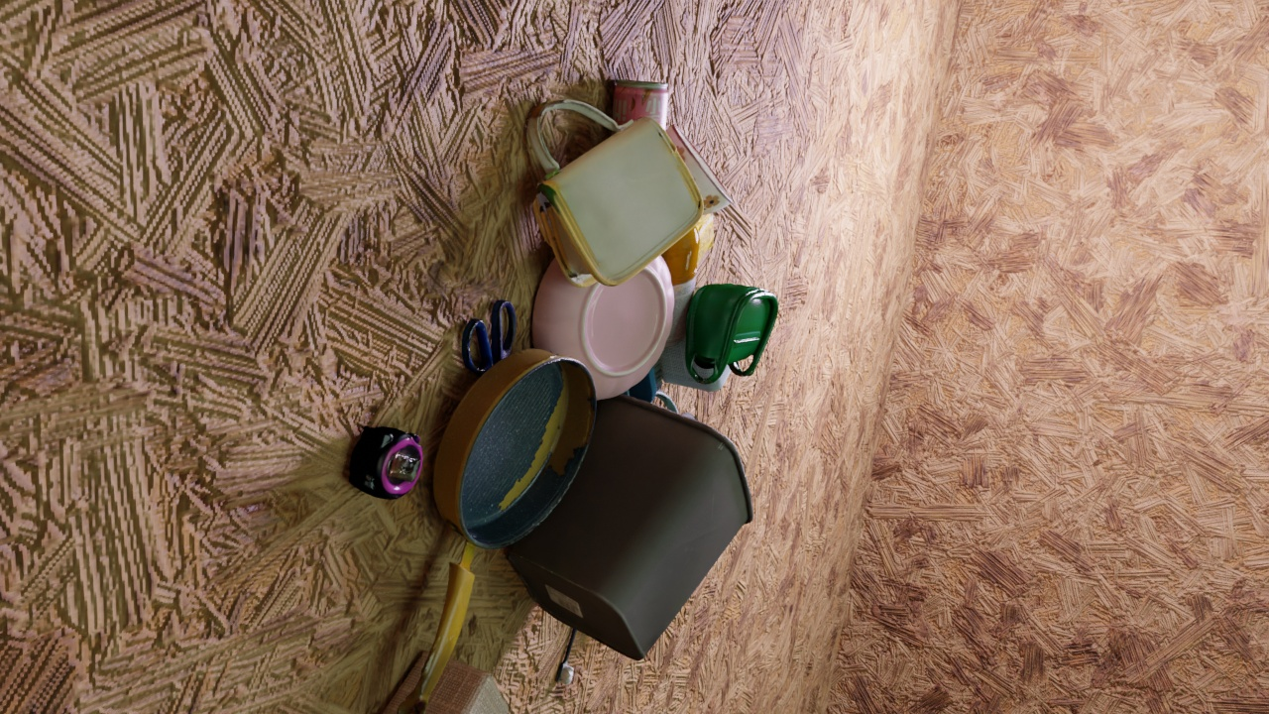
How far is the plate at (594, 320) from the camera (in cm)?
96.0
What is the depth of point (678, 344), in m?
1.149
